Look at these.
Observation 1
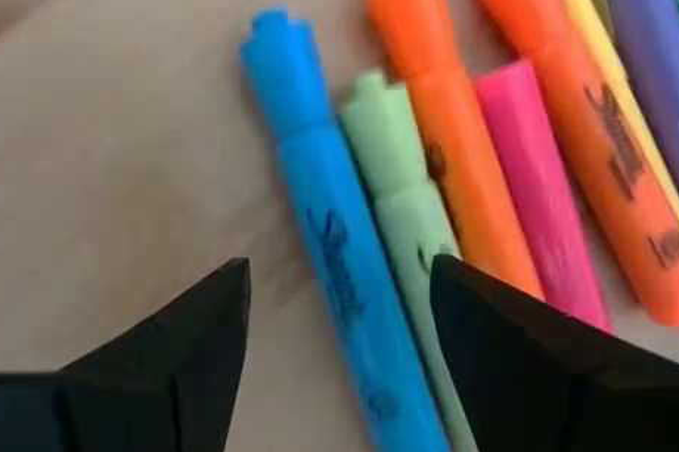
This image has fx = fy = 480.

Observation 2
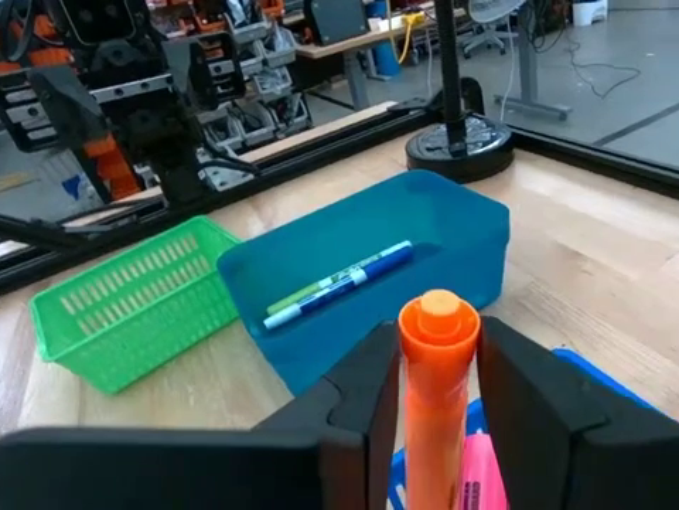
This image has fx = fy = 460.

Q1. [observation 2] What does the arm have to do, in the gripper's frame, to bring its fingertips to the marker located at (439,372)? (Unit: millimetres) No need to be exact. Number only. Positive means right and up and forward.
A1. [1, -7, -5]

